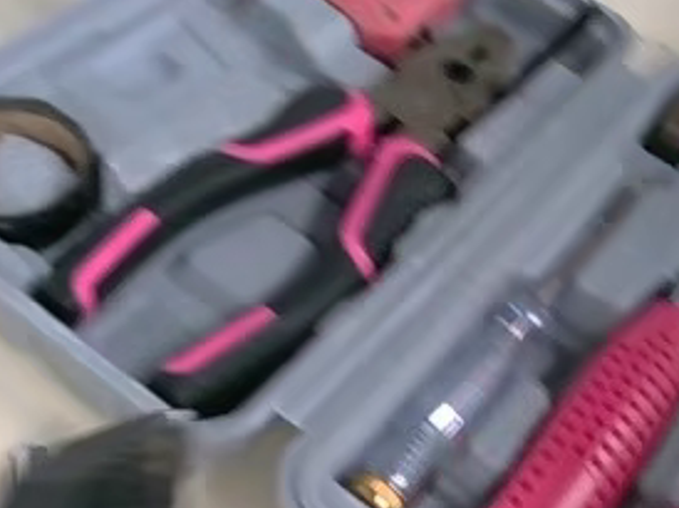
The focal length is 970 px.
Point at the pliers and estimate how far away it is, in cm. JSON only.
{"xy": [395, 130], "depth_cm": 24.6}
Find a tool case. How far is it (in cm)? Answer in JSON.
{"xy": [169, 55], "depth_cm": 24.9}
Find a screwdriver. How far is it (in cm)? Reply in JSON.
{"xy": [454, 397], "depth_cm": 20.4}
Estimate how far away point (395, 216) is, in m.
0.23
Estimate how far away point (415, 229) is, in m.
0.23
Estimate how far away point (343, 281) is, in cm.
21.2
